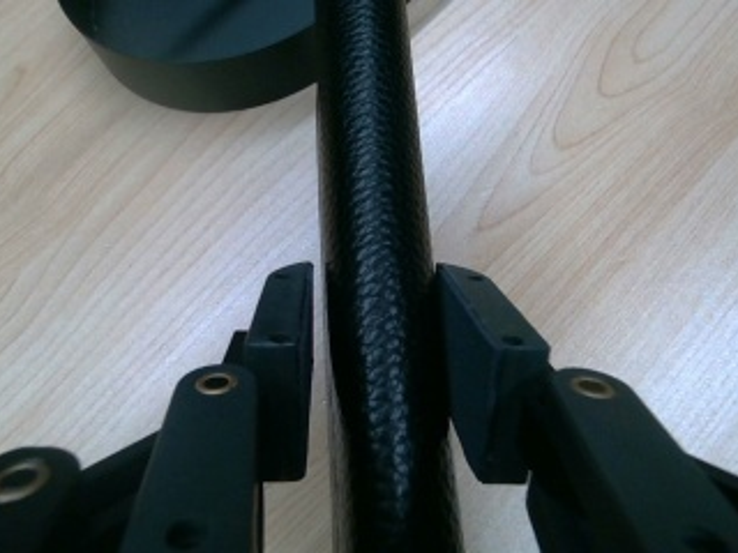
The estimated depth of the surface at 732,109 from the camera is 19.9 cm.
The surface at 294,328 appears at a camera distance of 8.2 cm.
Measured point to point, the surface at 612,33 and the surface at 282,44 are 13.6 cm apart.
